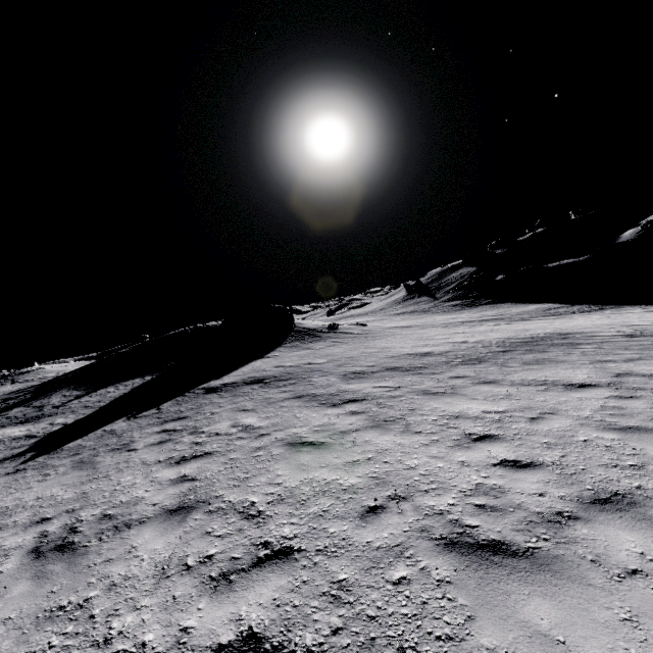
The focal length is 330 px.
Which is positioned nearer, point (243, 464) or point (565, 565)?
point (565, 565)

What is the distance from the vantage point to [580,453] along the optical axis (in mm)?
4945

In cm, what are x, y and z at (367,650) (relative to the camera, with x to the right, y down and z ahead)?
(33, 258, 260)

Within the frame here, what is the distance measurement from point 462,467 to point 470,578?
2078 millimetres

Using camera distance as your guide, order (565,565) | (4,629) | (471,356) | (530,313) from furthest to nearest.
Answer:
(530,313)
(471,356)
(4,629)
(565,565)

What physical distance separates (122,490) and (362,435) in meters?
4.81

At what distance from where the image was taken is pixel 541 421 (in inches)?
246

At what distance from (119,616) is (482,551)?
3.79m

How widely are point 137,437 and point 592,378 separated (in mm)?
12854

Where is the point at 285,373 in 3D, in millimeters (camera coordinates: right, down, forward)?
(-1902, 2184, 15031)

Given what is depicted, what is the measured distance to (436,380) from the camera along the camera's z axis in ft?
34.5

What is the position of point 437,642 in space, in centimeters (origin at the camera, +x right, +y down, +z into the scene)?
(87, 249, 257)

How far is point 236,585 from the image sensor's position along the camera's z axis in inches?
137

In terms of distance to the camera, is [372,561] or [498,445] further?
[498,445]

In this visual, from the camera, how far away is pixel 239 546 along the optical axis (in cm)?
409

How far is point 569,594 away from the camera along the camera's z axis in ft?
9.12

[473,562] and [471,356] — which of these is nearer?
[473,562]

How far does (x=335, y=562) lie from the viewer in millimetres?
3539

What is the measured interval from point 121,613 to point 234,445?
4132 millimetres

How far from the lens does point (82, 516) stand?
220 inches

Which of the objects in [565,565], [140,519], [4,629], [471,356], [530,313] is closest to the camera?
[565,565]

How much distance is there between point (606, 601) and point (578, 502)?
4.64ft

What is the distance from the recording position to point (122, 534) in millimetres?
4840
